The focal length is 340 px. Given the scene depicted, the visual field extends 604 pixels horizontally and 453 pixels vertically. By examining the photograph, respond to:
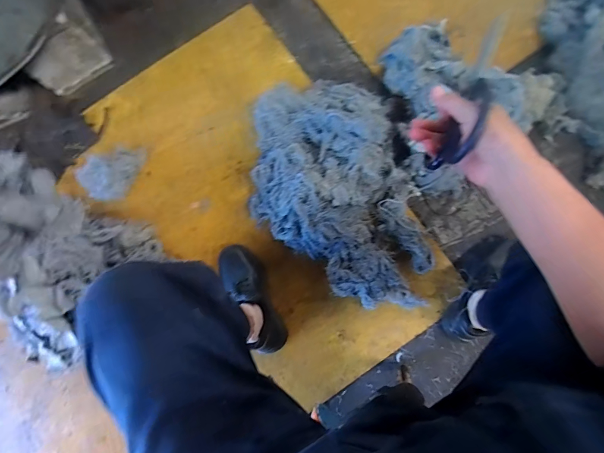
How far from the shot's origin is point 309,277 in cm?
84.6

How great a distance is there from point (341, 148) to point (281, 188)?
17.2 cm

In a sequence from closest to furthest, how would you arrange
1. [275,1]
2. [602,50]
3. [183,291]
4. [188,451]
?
[188,451], [183,291], [602,50], [275,1]

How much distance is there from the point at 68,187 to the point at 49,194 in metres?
0.639

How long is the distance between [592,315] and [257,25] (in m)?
1.059

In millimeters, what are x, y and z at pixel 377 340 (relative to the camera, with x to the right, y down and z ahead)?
(176, 265, 787)

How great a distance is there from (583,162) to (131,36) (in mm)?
1314

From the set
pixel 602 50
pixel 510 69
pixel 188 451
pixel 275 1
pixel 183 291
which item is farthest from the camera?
pixel 275 1

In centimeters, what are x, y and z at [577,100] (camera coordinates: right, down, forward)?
(66.3, -30.2, 76.9)

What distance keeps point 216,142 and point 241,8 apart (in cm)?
43.0

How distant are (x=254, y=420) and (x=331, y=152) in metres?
0.592

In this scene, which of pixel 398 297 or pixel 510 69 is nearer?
pixel 398 297

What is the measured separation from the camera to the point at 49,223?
1.391 feet

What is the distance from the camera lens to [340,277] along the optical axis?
775 mm

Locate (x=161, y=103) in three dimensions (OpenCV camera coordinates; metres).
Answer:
(-0.385, -0.342, 1.000)

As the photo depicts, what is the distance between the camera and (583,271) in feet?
0.931

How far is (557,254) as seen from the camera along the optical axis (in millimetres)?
295

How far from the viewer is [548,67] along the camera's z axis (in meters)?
0.849

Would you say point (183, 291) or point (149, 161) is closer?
point (183, 291)

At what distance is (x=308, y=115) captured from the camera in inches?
33.56

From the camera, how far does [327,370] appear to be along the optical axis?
0.796m

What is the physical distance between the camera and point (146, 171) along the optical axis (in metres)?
0.963

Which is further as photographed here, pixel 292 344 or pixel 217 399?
pixel 292 344
